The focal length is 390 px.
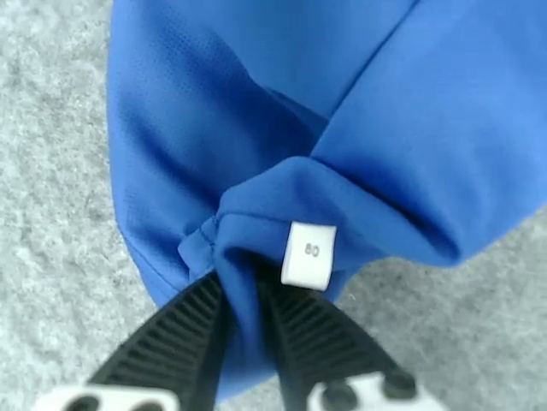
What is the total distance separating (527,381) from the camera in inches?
6.09

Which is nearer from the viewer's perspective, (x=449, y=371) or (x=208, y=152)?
(x=208, y=152)

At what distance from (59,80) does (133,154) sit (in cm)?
4.7

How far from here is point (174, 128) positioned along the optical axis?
0.13 metres

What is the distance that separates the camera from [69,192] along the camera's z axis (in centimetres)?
15.2

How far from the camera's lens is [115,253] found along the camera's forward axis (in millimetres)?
156

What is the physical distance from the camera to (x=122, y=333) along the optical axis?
163 mm

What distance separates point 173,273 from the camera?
0.14 metres

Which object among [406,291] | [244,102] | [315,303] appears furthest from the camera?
[406,291]

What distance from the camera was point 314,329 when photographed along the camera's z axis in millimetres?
96

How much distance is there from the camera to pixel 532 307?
5.86 inches

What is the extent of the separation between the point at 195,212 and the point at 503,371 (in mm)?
137

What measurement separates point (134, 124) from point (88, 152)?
0.111ft

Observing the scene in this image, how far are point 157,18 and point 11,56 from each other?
6.7 cm

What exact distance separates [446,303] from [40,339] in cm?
16.9

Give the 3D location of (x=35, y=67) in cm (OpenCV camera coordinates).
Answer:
(-8.8, -5.2, 14.4)

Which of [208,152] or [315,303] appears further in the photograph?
[208,152]

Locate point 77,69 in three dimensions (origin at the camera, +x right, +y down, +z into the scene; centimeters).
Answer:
(-7.2, -5.0, 14.3)

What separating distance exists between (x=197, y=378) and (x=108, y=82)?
0.10 metres

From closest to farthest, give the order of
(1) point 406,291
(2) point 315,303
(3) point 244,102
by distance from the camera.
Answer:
(2) point 315,303 < (3) point 244,102 < (1) point 406,291

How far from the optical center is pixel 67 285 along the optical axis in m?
0.16

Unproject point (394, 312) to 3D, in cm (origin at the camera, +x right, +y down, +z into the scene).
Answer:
(4.8, 4.2, 15.3)
